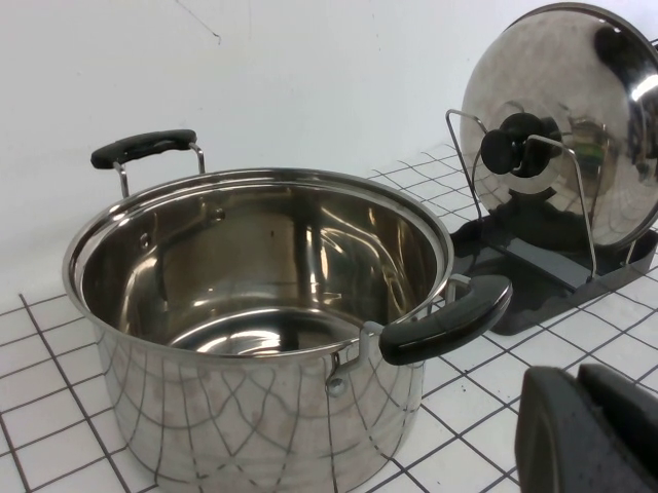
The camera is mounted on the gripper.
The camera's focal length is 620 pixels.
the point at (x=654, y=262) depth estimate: 24.8 inches
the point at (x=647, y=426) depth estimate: 3.4 inches
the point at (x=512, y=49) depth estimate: 19.9 inches
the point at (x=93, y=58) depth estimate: 20.4 inches
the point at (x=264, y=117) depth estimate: 26.0 inches
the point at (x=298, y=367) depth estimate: 11.5 inches
